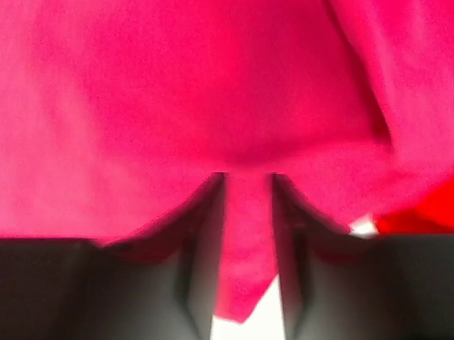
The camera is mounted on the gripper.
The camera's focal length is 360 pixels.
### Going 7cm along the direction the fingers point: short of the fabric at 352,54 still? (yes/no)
no

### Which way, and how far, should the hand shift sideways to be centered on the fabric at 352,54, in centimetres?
4.1cm right

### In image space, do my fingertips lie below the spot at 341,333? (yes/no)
no

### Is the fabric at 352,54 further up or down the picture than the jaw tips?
up

